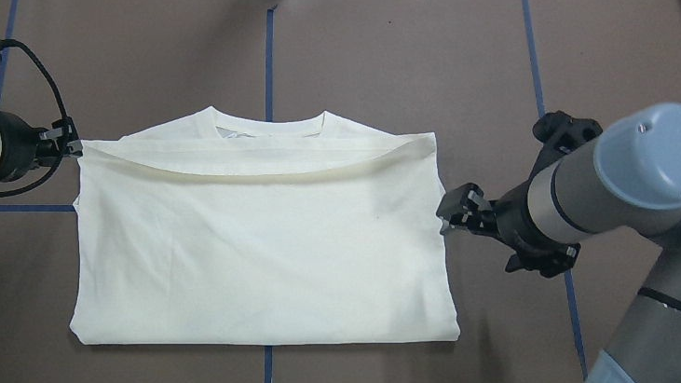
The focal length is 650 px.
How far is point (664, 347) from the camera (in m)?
0.517
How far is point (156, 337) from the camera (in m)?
0.820
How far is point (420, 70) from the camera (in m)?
0.984
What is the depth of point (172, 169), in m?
0.906
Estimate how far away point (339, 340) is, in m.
0.825
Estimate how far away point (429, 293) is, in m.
0.835
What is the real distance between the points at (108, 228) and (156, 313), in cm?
13.7
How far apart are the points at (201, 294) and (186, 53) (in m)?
0.393
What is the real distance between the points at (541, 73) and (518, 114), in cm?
8.0
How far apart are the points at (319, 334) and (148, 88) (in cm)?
46.0
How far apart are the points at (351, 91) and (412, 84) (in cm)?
9.2
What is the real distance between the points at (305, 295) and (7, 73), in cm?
56.5
